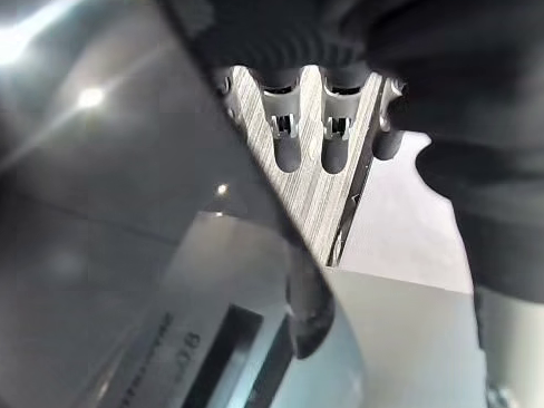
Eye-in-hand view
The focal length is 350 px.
### closer to camera: the spot at pixel (534, 31) or the spot at pixel (241, 163)? Format: JSON
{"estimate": "spot at pixel (534, 31)"}

### At what distance from the camera does the spot at pixel (117, 269) appear, in millimeters? Format: JSON
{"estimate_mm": 83}

### How far does the camera sit from the spot at pixel (217, 231), in millimeters? Format: JSON
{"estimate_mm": 76}

### The spot at pixel (42, 174): less than 200 mm from camera? Format: JSON
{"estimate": true}

### What is the distance between the camera and the spot at pixel (260, 57), in millimeters? Format: JSON
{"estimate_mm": 84}

### Work out how far the spot at pixel (10, 144) is from the camera's viewpoint. Answer in millimeters. Format: JSON
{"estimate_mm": 77}

